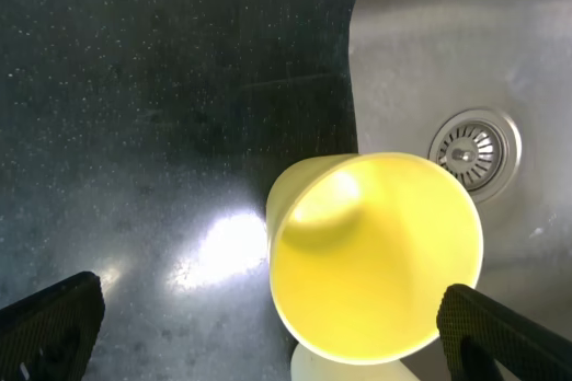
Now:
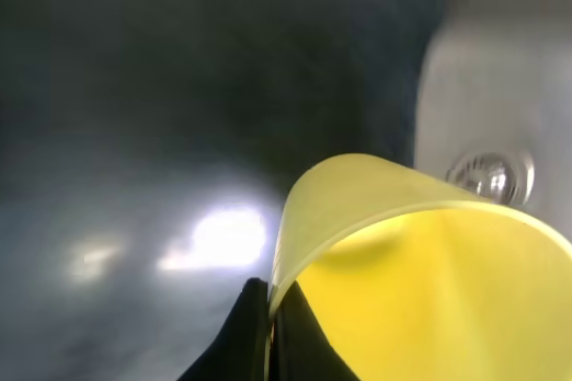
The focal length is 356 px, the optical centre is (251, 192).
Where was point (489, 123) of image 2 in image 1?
[427, 55]
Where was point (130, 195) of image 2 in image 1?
[27, 193]
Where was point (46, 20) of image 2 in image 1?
out of view
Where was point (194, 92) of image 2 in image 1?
[75, 69]
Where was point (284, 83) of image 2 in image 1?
[176, 44]
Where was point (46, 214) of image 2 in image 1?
out of view
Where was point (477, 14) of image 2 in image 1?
out of view
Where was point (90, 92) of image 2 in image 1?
out of view
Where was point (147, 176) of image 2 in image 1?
[41, 170]
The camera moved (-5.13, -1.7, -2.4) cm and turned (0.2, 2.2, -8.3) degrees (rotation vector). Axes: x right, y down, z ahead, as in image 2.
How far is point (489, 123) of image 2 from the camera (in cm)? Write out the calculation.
In image 1: (427, 55)
Lens distortion: small
With the camera's turn undone = (427, 55) rotated by (-0.2, -2.2, 8.3) degrees = (427, 84)
Disparity in x = 427 - 489 = -62 px
Pixels from centre = 427 - 251 = 176 px
Depth = (focal length · move right - pixels from centre · move ahead) / disparity = (356 · (-5.13) - 176 · (-2.4)) / (-62) = (-1826.28 - (-422.4)) / (-62) = -1403.88 / (-62) = 22.6 cm
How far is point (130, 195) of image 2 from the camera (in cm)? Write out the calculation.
In image 1: (27, 193)
Lens distortion: small
With the camera's turn undone = (27, 193) rotated by (-0.2, -2.2, 8.3) degrees = (10, 160)
Disparity in x = 10 - 130 = -120 px
Pixels from centre = 10 - 251 = -241 px
Depth = (focal length · move right - pixels from centre · move ahead) / disparity = (356 · (-5.13) - (-241) · (-2.4)) / (-120) = (-1826.28 - 578.4) / (-120) = -2404.68 / (-120) = 20.0 cm
